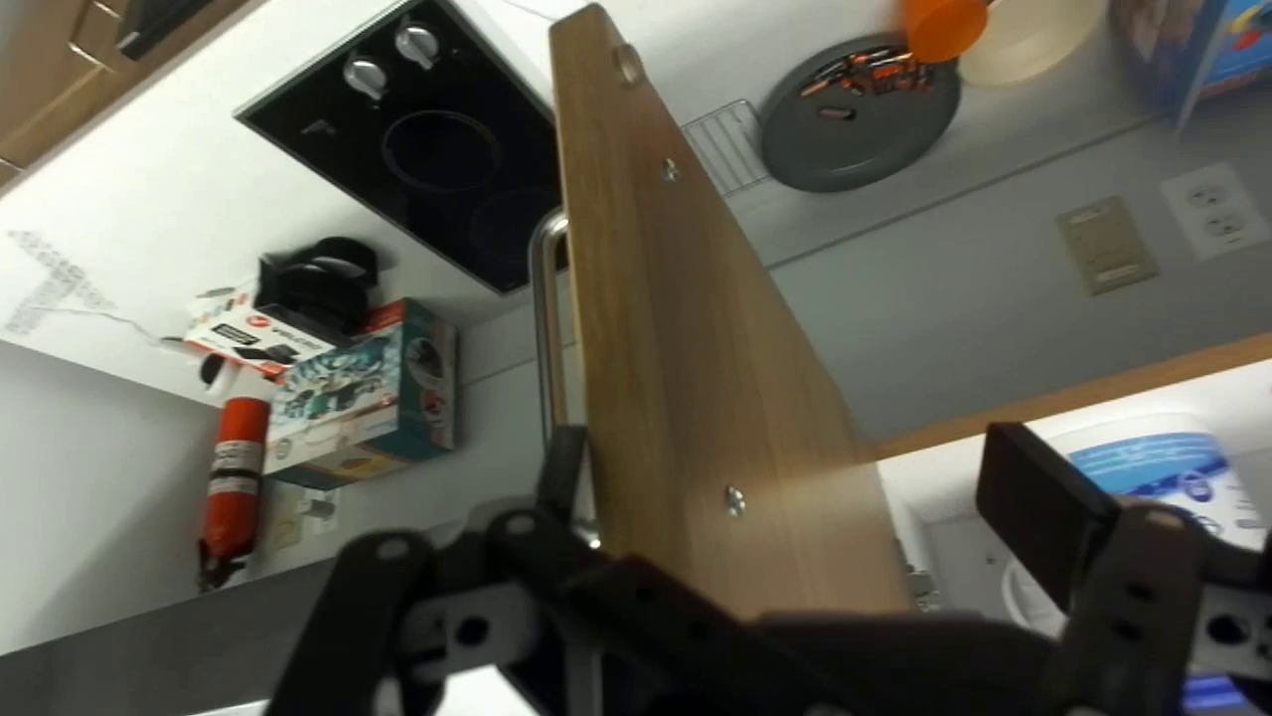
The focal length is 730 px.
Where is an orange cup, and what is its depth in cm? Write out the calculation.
Position in the image: (939, 31)
Endpoints: (903, 31), (983, 31)
Size in pixels = 983 - 903 = 80 px
Real size ≈ 8.0 cm
Distance = focal length × real size / size in pixels = 730 × 8.0 / 80 = 73.0 cm
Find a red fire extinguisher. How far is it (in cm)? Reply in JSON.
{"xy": [234, 522], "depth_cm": 120.9}
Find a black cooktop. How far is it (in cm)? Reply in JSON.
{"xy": [437, 149], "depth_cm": 87.8}
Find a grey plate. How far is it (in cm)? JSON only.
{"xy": [835, 164], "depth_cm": 95.4}
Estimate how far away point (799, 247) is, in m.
1.042
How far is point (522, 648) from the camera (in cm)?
11.7
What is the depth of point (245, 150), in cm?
86.4
